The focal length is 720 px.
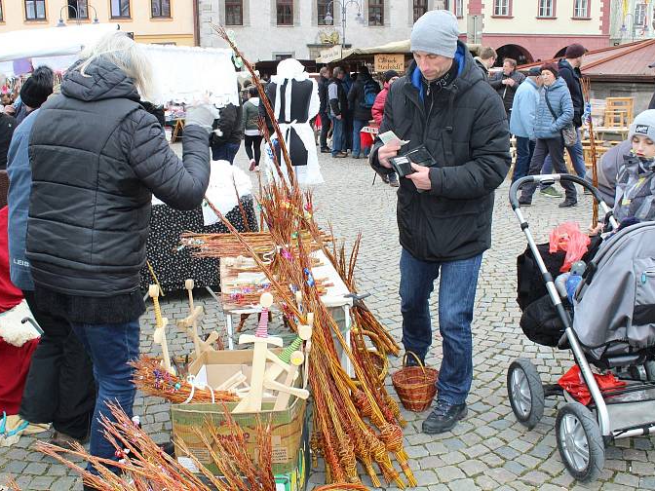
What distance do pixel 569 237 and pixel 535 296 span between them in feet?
1.17

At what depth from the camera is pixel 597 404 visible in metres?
3.06

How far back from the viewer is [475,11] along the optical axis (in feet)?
118

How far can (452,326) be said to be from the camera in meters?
3.48

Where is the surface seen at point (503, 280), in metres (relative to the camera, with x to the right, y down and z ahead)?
(1.50, 0.29, 6.06)

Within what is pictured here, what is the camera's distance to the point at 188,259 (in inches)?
222

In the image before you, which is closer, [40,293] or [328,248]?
[40,293]

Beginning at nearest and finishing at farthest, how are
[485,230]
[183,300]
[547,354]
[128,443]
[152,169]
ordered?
[128,443] < [152,169] < [485,230] < [547,354] < [183,300]

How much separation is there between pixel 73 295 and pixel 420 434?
5.95 feet

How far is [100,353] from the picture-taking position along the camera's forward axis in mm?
2878

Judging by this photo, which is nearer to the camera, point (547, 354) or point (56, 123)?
point (56, 123)

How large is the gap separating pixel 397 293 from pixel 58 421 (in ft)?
9.65

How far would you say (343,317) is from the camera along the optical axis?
3903 millimetres

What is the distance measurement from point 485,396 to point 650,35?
40.3 m

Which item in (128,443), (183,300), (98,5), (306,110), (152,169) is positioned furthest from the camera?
(98,5)

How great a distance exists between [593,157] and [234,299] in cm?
259

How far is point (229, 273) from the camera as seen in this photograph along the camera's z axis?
4152 mm

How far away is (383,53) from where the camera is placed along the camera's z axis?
1543 cm

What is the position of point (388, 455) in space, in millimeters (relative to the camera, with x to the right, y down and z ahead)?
(280, 964, 3288)

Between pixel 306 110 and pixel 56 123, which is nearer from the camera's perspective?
pixel 56 123

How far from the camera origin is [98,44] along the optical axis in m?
2.80

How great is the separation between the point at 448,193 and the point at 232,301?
4.09 feet

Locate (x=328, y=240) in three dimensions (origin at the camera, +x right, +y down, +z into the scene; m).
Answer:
(0.01, -0.03, 4.38)
